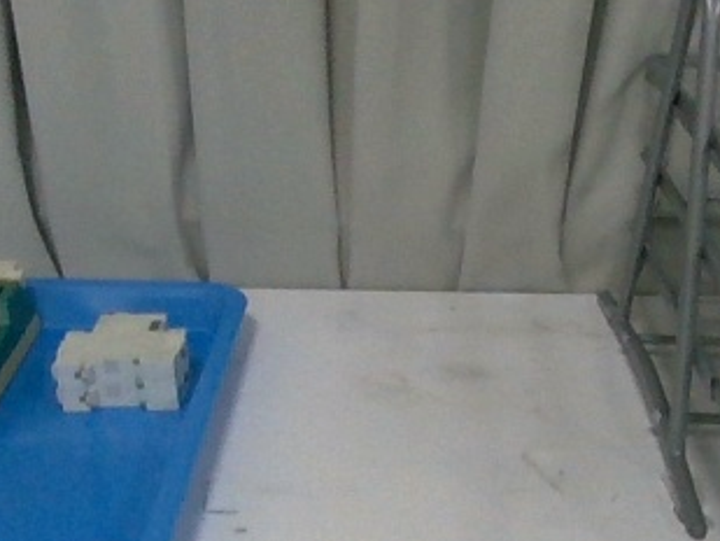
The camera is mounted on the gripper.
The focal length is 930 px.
From the viewpoint of this photo, the rack at 700,239 is 19.3 in away.
From the viewpoint of this photo, the surface at 632,516 is 19.5 in away.
Along the camera's viewing axis, the surface at 327,439 is 22.0 in out.
Looking through the camera, the white block at 122,367 is about 22.6 in away.
